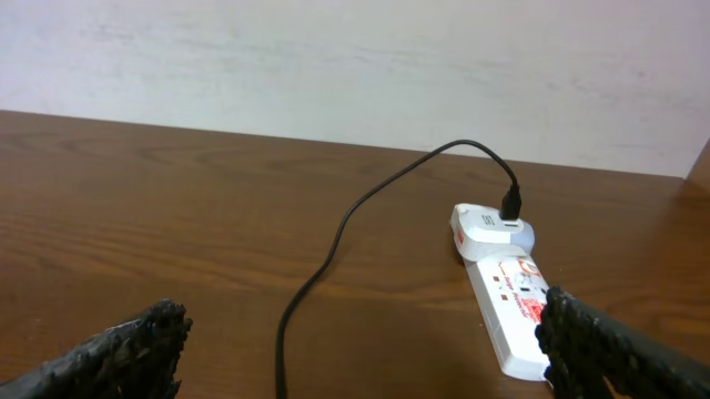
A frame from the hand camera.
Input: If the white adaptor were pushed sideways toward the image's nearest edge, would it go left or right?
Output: right
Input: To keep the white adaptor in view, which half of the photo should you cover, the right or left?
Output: left
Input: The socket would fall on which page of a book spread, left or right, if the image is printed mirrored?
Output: left
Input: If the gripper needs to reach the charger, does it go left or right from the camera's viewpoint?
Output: right
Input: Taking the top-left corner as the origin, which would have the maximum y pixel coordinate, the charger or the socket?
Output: the socket
